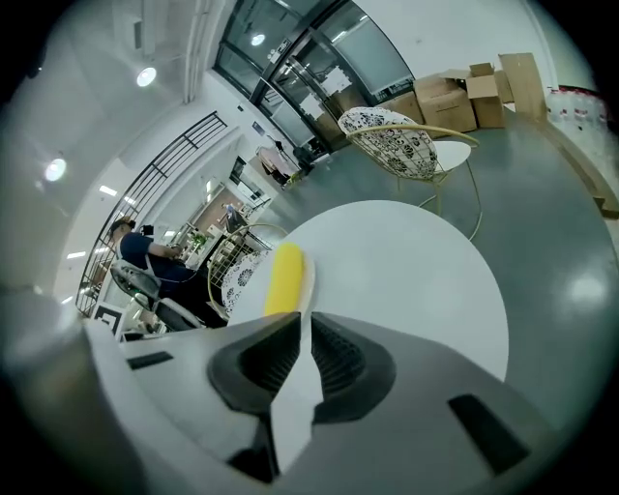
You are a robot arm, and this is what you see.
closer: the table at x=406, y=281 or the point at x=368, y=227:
table at x=406, y=281
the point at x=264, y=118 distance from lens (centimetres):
335.2
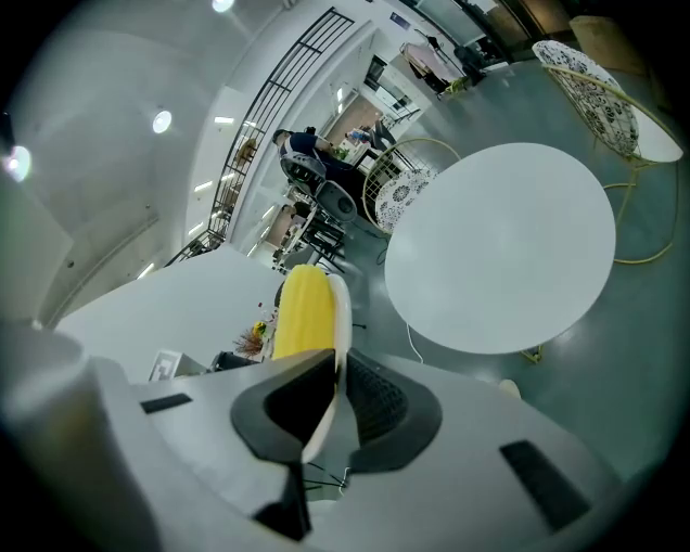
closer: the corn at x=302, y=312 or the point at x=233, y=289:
corn at x=302, y=312
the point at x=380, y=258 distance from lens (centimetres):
177.5
